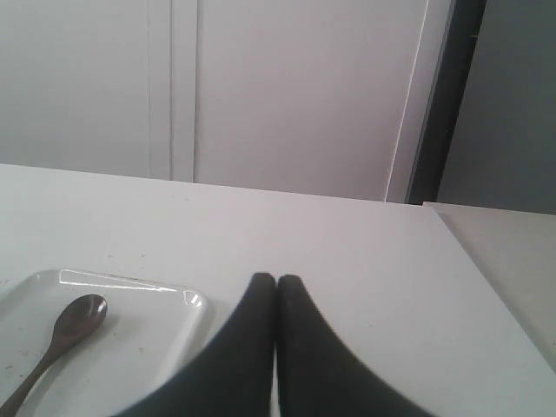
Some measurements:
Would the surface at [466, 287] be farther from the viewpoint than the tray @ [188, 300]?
yes
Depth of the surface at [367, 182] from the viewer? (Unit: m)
Looks like 1.153 metres.
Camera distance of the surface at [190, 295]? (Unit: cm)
That's 46.2 centimetres.
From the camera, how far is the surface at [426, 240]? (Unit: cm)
The surface at [426, 240] sits about 63.5 centimetres away.
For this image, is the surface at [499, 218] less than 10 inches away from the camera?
no
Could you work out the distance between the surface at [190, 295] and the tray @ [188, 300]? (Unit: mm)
~8 millimetres
